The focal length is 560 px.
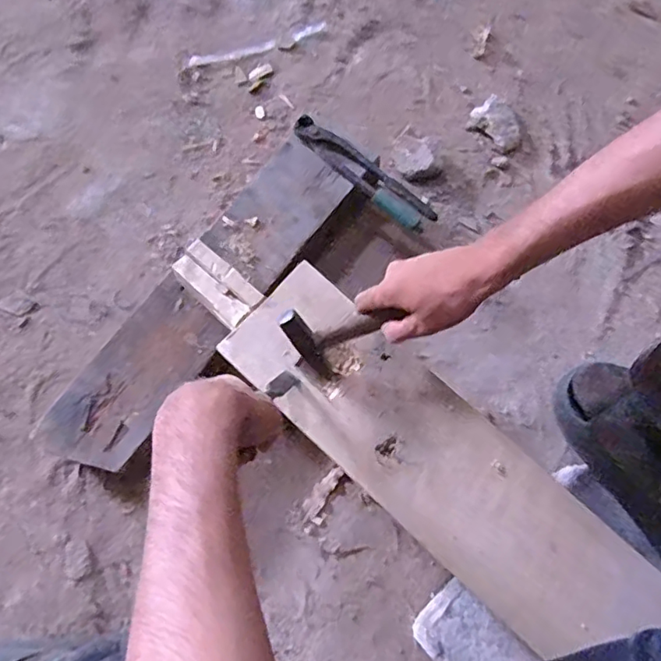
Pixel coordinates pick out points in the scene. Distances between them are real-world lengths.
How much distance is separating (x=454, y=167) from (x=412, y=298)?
0.40 meters

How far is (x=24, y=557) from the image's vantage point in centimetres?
66.5

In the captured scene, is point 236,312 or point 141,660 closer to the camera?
point 141,660

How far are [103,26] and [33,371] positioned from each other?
56.5cm

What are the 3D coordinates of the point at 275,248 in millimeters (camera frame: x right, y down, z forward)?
(-69, -103, 695)

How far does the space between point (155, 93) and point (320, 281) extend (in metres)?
0.48

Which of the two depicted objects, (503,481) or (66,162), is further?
(66,162)

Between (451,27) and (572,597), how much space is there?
80.3 cm

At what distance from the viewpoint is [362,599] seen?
2.130 ft

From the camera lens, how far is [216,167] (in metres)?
0.82

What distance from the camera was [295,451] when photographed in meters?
0.69

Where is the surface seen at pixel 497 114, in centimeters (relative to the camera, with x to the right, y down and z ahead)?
(24.1, -31.1, 79.9)

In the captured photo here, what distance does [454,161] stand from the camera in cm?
80.6

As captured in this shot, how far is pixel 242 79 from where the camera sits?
0.86 meters

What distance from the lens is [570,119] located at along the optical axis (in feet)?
2.70

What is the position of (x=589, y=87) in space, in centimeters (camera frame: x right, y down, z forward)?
(38.9, -36.4, 83.4)

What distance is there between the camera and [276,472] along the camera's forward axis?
68.3cm

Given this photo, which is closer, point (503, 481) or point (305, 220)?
point (503, 481)

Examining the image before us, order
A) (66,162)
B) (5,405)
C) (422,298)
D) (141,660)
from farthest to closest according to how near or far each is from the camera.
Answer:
(66,162), (5,405), (422,298), (141,660)

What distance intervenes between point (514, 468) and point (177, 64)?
2.468 feet

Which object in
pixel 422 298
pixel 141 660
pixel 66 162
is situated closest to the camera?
pixel 141 660

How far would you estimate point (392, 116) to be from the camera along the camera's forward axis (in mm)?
836

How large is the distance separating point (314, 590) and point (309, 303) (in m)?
0.34
